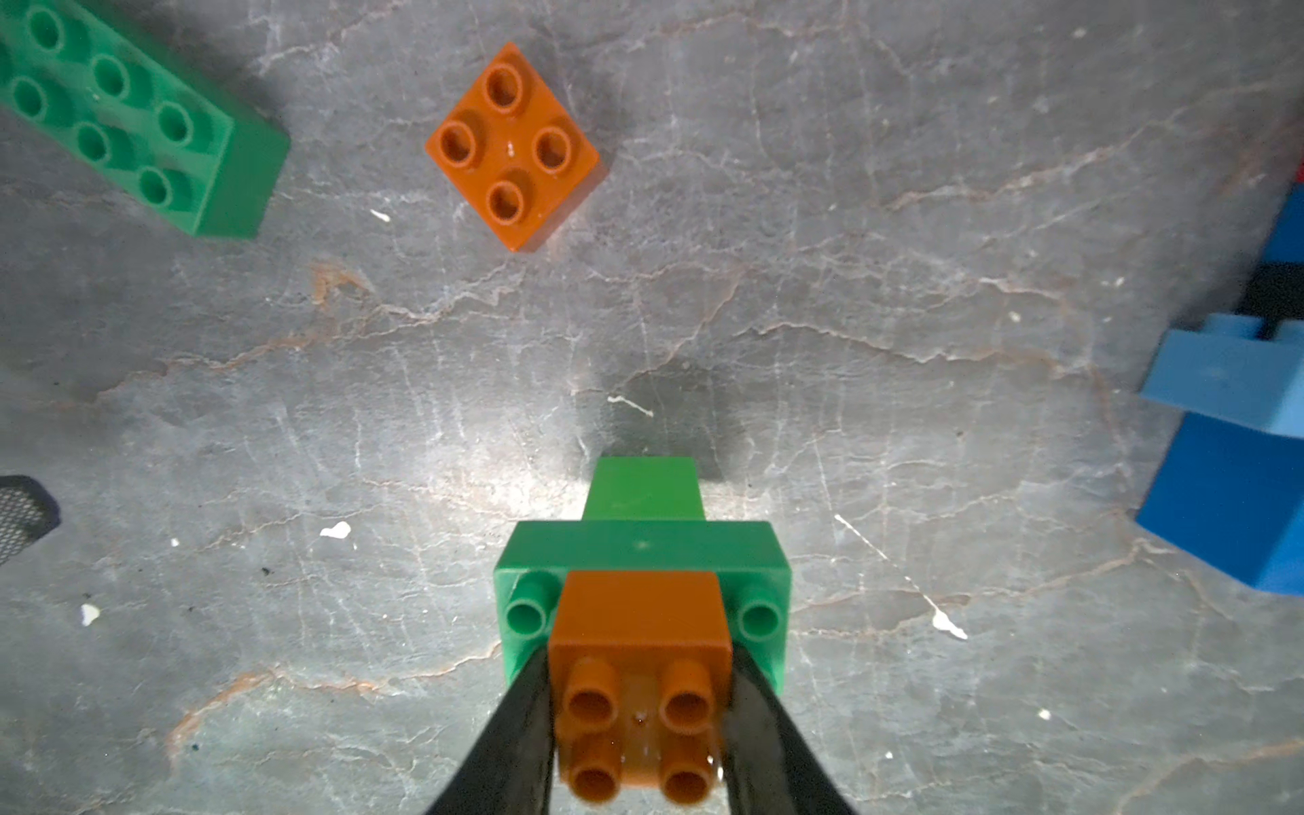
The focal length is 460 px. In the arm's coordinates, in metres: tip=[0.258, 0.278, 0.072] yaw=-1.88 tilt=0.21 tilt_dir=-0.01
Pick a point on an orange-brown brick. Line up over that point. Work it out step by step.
Orange-brown brick: at (640, 649)
Spot straight below the gripper: (641, 666)
Gap right in the picture ≈ 0.000 m
Gap up in the picture ≈ 0.015 m
Picture right, in the arm's axes = (cos(yaw), sin(yaw)) = (cos(-1.88), sin(-1.88)) = (-0.304, -0.953)
Picture up, in the arm's axes = (-sin(yaw), cos(yaw)) = (0.953, -0.304)
Move = gap right × picture right + gap up × picture up = 0.000 × (-0.304, -0.953) + 0.015 × (0.953, -0.304) = (0.014, -0.005) m
Target = tip + move = (0.258, 0.278) + (0.014, -0.005) = (0.272, 0.273) m
Length of the move = √(0.014² + (-0.005)²) = 0.015 m
Lined up to begin with (within 0.02 m)? 0.015 < 0.02, so yes
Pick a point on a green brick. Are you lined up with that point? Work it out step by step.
Green brick: at (102, 89)
Spot straight below the gripper: (641, 666)
Gap right in the picture ≈ -0.132 m
Gap up in the picture ≈ 0.112 m
Picture right, in the arm's axes = (cos(yaw), sin(yaw)) = (cos(-1.88), sin(-1.88)) = (-0.304, -0.953)
Picture up, in the arm's axes = (-sin(yaw), cos(yaw)) = (0.953, -0.304)
Move = gap right × picture right + gap up × picture up = -0.132 × (-0.304, -0.953) + 0.112 × (0.953, -0.304) = (0.147, 0.092) m
Target = tip + move = (0.258, 0.278) + (0.147, 0.092) = (0.405, 0.370) m
Length of the move = √(0.147² + 0.092²) = 0.173 m
Lined up (within 0.02 m)? 0.173 ≥ 0.02, so no
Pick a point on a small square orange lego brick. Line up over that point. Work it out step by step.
Small square orange lego brick: at (509, 148)
Spot straight below the gripper: (641, 666)
Gap right in the picture ≈ -0.036 m
Gap up in the picture ≈ 0.101 m
Picture right, in the arm's axes = (cos(yaw), sin(yaw)) = (cos(-1.88), sin(-1.88)) = (-0.304, -0.953)
Picture up, in the arm's axes = (-sin(yaw), cos(yaw)) = (0.953, -0.304)
Move = gap right × picture right + gap up × picture up = -0.036 × (-0.304, -0.953) + 0.101 × (0.953, -0.304) = (0.107, 0.004) m
Target = tip + move = (0.258, 0.278) + (0.107, 0.004) = (0.365, 0.282) m
Length of the move = √(0.107² + 0.004²) = 0.107 m
Lined up to begin with (within 0.02 m)? 0.107 ≥ 0.02, so no
